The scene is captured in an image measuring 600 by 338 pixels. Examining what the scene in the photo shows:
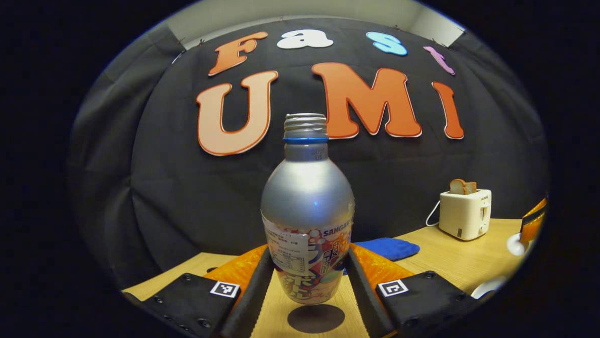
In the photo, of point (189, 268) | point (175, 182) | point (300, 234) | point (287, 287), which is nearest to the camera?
point (300, 234)

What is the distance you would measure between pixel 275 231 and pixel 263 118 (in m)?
0.44

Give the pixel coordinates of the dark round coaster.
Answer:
[316,319]

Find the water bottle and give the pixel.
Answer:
[308, 213]

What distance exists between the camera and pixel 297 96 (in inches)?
18.48

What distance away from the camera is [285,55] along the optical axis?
1.620ft

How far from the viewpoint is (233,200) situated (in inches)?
17.67

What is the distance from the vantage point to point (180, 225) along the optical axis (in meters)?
0.43

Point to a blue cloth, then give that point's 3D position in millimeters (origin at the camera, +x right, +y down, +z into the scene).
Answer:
[388, 247], at (249, 250, 357)

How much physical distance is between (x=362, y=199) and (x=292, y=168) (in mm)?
424

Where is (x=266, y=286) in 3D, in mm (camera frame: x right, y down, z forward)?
(-26, 97, 87)

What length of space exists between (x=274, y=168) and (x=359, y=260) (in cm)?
38.5

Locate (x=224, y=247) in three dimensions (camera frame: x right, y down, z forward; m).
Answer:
(-0.260, 0.296, 0.443)

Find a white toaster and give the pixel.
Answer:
(465,213)

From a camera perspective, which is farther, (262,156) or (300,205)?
(262,156)

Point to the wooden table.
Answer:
(452, 263)

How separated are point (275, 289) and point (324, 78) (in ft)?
2.28

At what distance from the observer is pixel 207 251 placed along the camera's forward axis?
0.45 meters

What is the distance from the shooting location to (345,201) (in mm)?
94

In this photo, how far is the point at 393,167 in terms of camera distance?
1.497ft

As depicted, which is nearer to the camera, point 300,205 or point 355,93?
point 300,205

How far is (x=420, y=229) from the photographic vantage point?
0.46 metres
